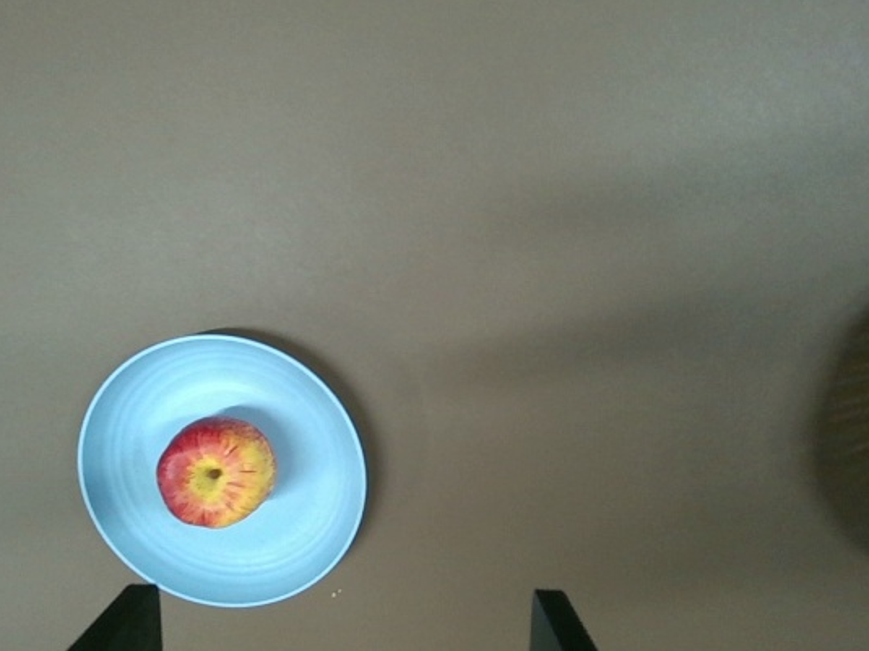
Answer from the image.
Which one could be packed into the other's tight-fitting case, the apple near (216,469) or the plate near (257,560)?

the apple

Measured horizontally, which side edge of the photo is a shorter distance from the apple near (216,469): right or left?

left

